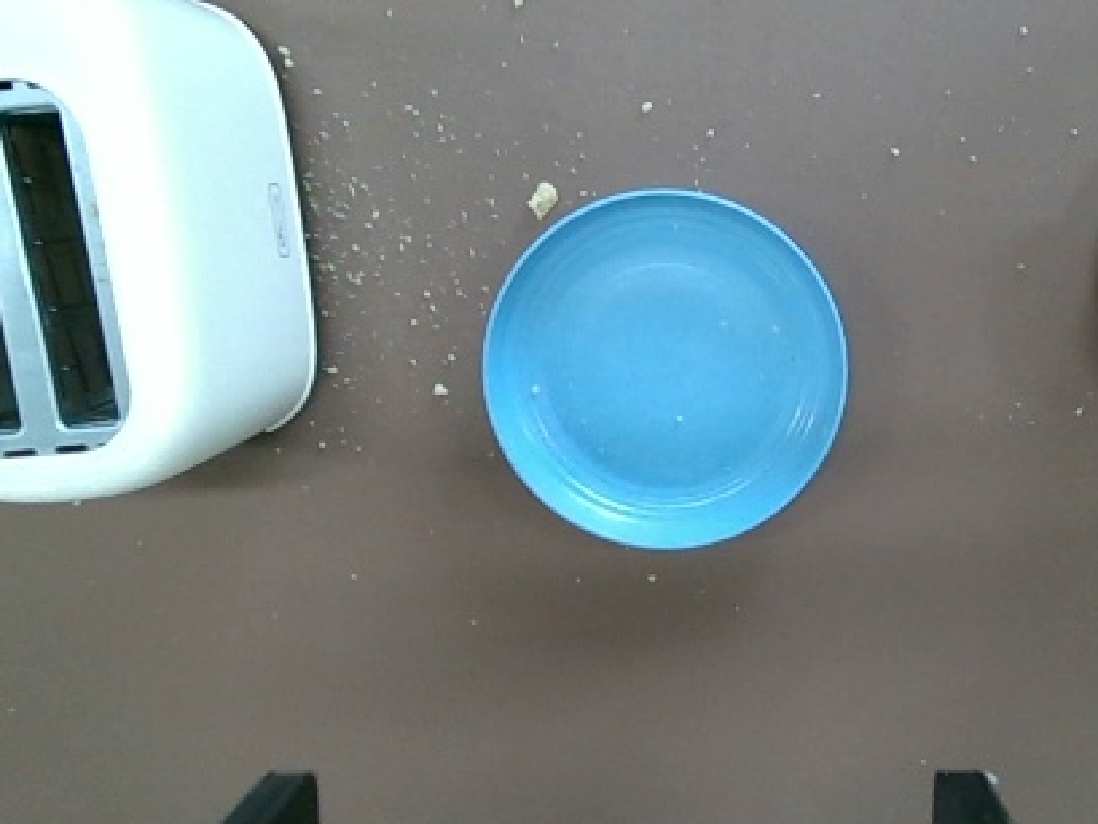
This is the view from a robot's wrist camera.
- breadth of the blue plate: 197 millimetres
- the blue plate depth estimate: 581 millimetres
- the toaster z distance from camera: 436 millimetres
